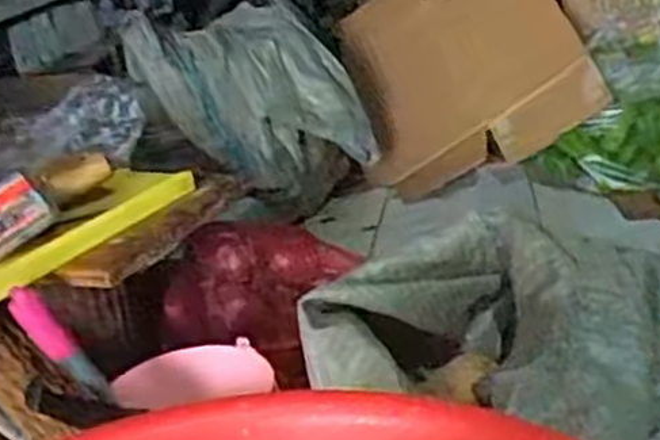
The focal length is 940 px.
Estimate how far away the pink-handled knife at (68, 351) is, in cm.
86.2
